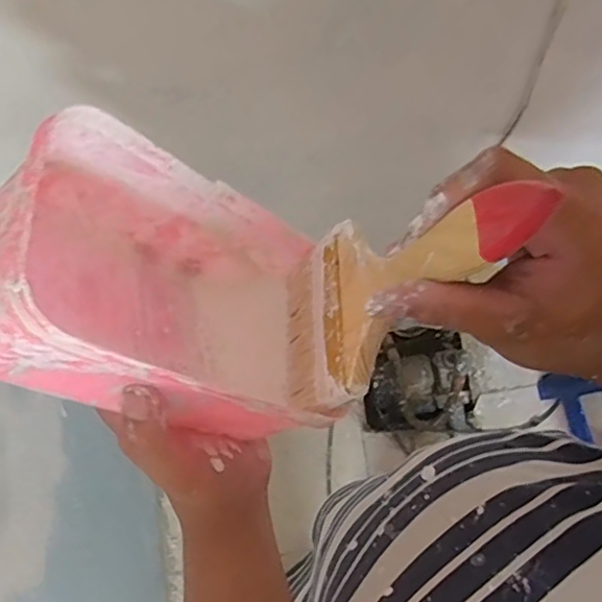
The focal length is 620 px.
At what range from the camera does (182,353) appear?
0.35 metres

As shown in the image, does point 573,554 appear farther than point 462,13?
No

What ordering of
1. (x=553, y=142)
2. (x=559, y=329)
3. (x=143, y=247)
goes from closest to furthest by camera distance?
1. (x=559, y=329)
2. (x=143, y=247)
3. (x=553, y=142)

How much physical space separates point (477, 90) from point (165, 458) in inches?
20.01

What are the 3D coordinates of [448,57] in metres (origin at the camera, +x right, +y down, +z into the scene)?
(0.142, -0.230, 0.605)

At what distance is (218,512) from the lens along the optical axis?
0.32 meters

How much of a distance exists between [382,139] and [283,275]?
1.291ft

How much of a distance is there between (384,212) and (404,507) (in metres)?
0.47

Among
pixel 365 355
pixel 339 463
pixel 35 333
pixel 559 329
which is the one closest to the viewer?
pixel 35 333

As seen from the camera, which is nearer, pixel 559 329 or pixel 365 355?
pixel 559 329

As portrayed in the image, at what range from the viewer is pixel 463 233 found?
9.08 inches

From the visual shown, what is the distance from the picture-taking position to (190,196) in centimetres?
31.2

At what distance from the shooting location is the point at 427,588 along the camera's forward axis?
302mm

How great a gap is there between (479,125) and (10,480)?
27.72 inches

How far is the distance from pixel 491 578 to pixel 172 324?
21.7 cm

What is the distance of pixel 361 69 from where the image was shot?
0.65 meters

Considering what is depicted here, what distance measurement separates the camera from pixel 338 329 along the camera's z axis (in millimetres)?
310

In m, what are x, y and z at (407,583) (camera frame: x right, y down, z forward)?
(0.058, 0.153, 0.318)

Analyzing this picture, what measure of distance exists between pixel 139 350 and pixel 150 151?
106 millimetres

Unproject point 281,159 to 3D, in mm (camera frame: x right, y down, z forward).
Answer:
(-21, -164, 746)

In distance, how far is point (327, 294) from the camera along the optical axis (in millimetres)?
328

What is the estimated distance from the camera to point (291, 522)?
1.39 metres

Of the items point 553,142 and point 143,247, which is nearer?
point 143,247
